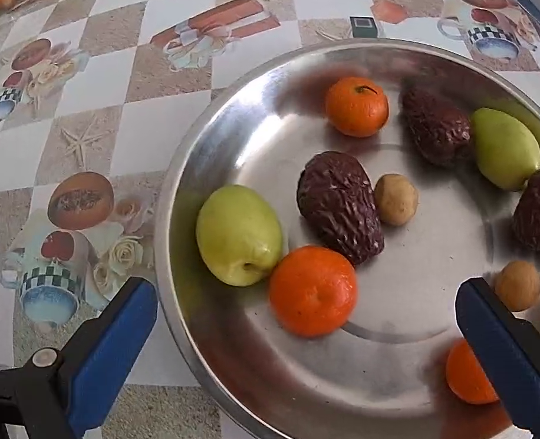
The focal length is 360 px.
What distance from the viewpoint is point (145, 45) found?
25.9 cm

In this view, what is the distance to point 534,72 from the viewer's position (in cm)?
21.6

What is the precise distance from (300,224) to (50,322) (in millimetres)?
158

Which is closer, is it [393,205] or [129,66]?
[393,205]

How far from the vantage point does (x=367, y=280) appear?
0.579 feet

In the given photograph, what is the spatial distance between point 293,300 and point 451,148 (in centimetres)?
11.6

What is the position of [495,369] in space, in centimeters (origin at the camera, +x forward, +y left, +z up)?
(7.6, -5.7, -4.1)

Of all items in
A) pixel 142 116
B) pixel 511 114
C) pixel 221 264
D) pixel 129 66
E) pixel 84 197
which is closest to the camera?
pixel 221 264

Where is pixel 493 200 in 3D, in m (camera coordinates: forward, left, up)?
(0.184, -0.131, 0.009)

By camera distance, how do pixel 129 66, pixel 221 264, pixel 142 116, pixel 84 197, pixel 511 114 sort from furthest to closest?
1. pixel 129 66
2. pixel 142 116
3. pixel 84 197
4. pixel 511 114
5. pixel 221 264

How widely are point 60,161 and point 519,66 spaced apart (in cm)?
35.9

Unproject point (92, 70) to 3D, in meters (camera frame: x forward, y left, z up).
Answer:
(0.257, 0.151, 0.118)

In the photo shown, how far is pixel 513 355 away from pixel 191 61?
10.28 inches

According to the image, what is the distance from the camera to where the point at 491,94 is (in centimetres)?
18.5

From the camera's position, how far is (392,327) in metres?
0.17

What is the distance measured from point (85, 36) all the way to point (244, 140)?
0.706 feet

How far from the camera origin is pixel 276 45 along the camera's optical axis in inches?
9.61

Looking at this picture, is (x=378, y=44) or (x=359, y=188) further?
(x=378, y=44)

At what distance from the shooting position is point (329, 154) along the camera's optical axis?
0.566 ft

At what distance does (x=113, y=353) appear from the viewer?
0.08 metres

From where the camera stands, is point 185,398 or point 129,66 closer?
point 185,398

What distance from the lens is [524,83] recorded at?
214 millimetres

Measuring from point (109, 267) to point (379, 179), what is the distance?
156 millimetres
